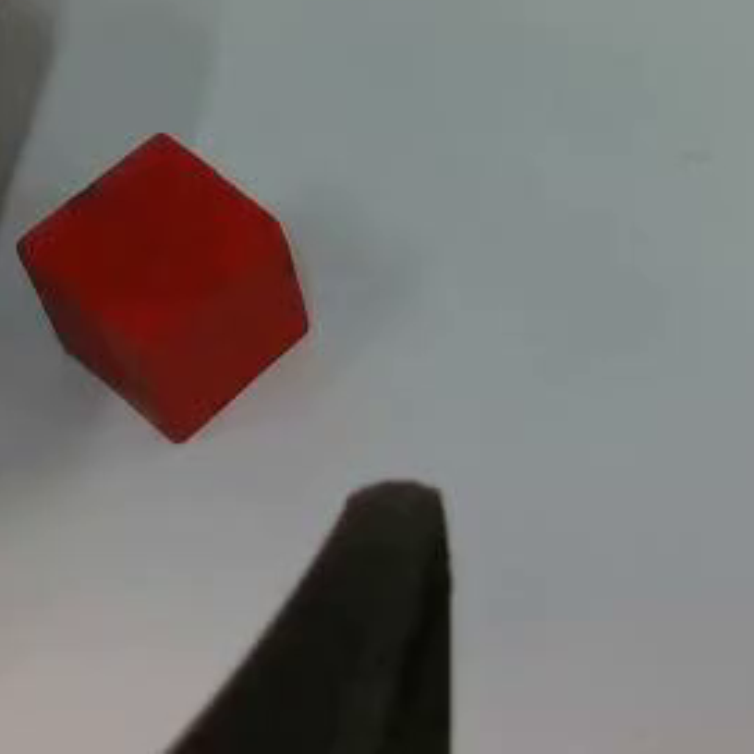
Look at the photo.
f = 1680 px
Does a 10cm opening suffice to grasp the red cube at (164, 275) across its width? yes
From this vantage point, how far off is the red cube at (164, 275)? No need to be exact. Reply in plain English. Approximately 41cm.
